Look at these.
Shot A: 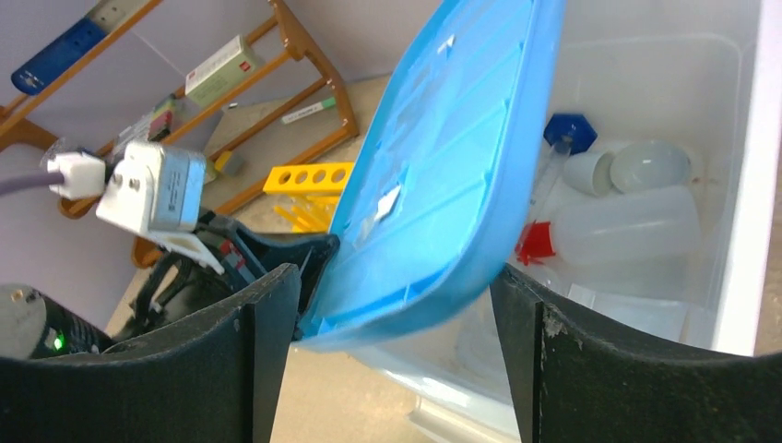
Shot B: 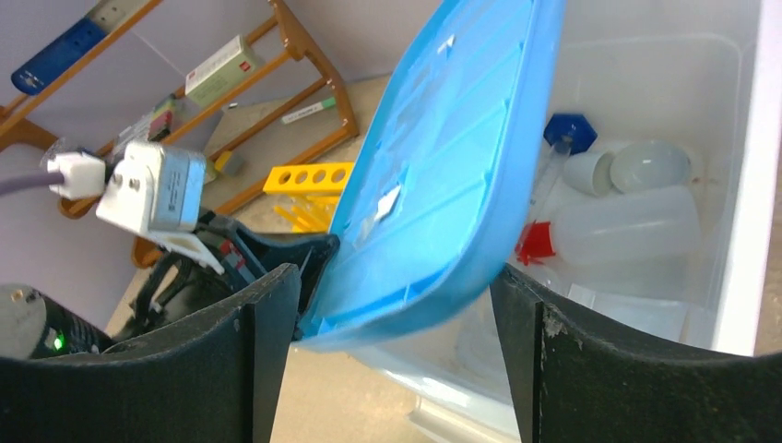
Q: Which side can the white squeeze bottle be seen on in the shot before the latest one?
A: right
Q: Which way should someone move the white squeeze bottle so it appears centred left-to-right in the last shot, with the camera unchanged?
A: left
